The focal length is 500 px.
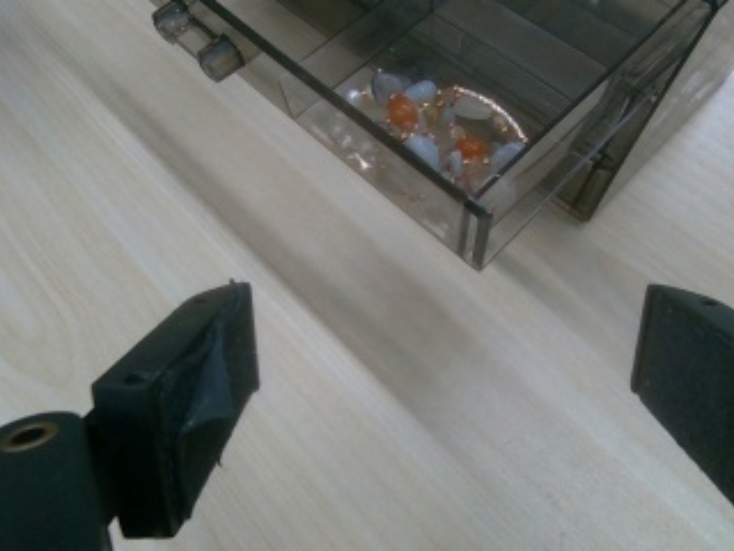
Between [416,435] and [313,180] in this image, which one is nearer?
[416,435]

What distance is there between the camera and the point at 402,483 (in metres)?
0.174

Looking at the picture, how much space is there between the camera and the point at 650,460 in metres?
0.171

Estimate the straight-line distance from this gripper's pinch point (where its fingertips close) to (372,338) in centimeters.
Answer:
8.9

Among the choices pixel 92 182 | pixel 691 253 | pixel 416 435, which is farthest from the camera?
pixel 92 182

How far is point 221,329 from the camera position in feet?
0.281

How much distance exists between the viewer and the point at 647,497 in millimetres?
166

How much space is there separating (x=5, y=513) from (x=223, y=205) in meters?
0.188

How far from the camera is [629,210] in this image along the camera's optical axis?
0.216 metres

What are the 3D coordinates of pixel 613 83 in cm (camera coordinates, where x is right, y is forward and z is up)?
(6.8, 13.2, 5.3)

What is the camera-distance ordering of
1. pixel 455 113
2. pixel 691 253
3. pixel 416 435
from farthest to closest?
pixel 691 253 > pixel 416 435 > pixel 455 113

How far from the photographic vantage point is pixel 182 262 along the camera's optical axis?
21.9 cm

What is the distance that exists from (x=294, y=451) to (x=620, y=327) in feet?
0.442

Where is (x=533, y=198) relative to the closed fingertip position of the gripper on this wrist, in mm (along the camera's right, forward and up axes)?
(31, 25, 28)

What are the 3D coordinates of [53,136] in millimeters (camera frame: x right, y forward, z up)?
(-155, 257, 69)

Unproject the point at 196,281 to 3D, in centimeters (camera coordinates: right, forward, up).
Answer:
(-7.1, 21.4, -0.2)

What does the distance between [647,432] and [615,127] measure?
0.359ft

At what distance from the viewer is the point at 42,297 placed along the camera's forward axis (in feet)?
0.710

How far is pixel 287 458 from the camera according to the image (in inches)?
7.10

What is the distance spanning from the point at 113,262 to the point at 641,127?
8.49 inches

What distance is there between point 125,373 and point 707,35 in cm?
16.8

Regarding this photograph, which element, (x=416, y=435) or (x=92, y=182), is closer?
(x=416, y=435)

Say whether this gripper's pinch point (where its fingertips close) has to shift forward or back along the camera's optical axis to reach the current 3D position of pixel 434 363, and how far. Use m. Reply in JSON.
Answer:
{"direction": "forward", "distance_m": 0.080}

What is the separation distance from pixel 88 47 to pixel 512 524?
316 millimetres

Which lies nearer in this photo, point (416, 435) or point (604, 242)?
point (416, 435)

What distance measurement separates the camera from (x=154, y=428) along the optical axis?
6.6 cm

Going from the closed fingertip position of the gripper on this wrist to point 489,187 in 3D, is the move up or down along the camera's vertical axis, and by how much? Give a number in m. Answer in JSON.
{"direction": "up", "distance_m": 0.027}
